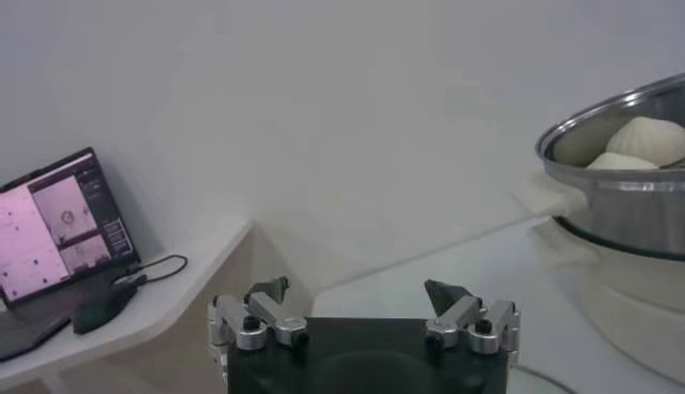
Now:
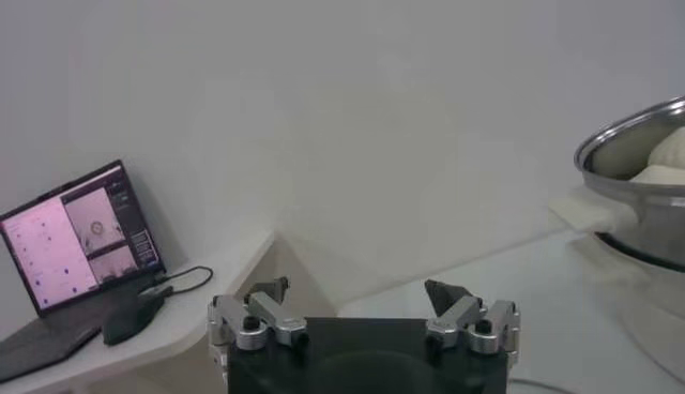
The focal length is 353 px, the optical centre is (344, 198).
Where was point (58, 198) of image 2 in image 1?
[25, 187]
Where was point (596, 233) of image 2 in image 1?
[553, 218]
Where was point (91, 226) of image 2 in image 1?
[61, 215]
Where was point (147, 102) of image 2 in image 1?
[118, 88]
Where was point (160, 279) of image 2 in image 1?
[134, 269]
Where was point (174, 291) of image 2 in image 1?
[148, 280]
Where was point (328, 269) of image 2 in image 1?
[304, 257]
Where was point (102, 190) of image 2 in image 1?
[72, 178]
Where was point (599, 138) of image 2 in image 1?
[560, 128]
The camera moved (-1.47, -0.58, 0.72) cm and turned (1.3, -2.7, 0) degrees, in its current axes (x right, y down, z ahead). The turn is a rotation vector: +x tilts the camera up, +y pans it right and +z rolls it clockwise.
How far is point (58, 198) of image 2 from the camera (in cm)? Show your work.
In image 1: (25, 187)
Lens distortion: small
Without the rotation = (25, 187) rotated by (-1.3, 2.7, 0) degrees = (54, 195)
Shift in x = 54 - 58 = -4 px, too small to triangulate
Depth by eye ≈ 74.3 cm
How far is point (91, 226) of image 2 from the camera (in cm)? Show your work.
In image 1: (61, 215)
Lens distortion: small
Without the rotation = (61, 215) rotated by (-1.3, 2.7, 0) degrees = (87, 222)
Shift in x = 87 - 91 = -4 px, too small to triangulate
Depth by eye ≈ 73.9 cm
